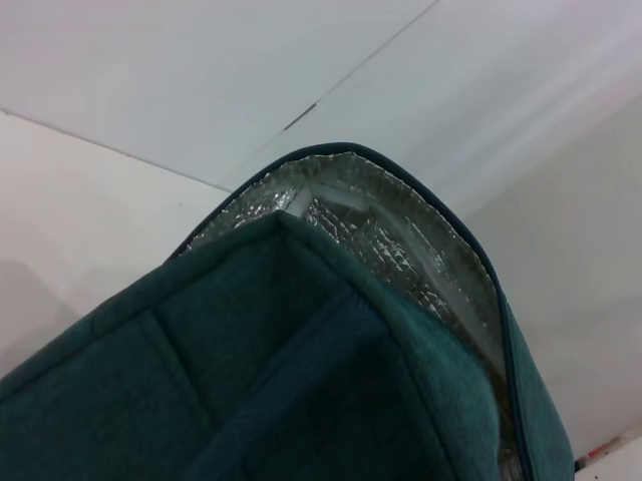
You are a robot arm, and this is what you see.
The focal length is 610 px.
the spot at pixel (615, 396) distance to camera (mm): 1537
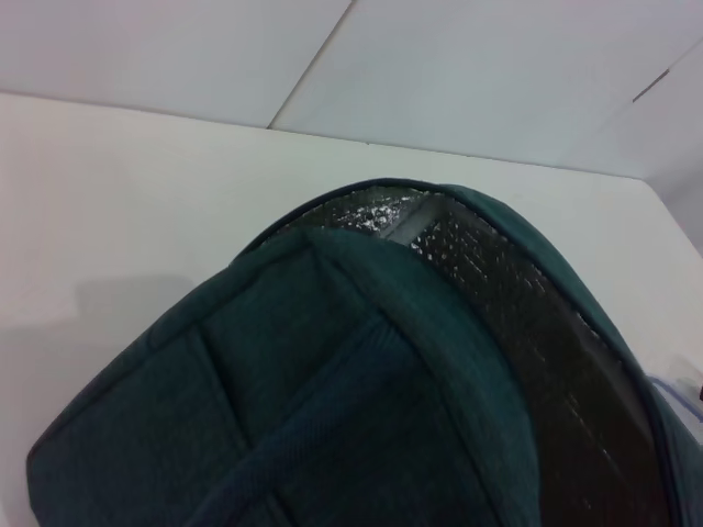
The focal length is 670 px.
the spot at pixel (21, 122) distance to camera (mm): 375
